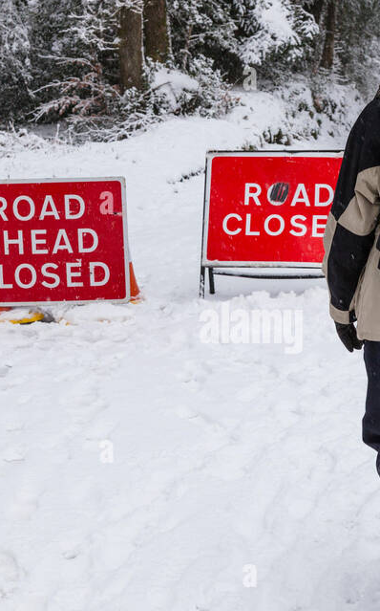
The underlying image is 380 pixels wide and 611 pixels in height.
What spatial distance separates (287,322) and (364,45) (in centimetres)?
2132

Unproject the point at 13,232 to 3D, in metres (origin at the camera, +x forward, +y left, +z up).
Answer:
(8.10, 1.44, 0.59)

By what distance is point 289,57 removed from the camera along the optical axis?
23.3 meters

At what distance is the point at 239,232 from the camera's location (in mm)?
8429

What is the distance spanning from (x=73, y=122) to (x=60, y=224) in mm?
11659

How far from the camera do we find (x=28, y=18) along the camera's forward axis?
21.7 meters

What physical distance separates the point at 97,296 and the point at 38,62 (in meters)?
15.2

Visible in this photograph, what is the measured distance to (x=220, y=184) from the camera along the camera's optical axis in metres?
8.42

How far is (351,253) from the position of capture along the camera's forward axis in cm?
329

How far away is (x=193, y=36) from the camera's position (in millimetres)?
21896

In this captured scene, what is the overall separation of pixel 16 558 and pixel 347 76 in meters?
24.8

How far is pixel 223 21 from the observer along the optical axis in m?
22.4

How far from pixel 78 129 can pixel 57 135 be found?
3221 millimetres

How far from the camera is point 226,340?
292 inches

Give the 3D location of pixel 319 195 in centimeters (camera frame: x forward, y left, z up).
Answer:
(831, -111, 94)

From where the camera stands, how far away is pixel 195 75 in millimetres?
21005

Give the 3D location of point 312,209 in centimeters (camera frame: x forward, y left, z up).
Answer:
(831, -106, 81)
